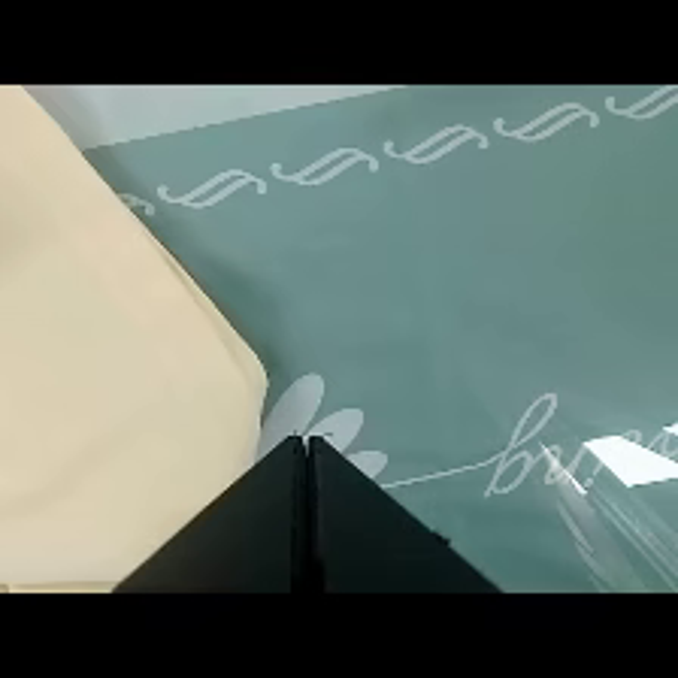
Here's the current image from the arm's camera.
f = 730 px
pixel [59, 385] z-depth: 24 centimeters.
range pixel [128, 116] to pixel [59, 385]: 9 centimeters.
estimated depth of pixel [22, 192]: 22 centimeters.
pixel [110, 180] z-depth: 23 centimeters.
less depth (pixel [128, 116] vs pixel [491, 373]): Pixel [128, 116].
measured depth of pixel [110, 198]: 22 centimeters.
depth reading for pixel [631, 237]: 25 centimeters.
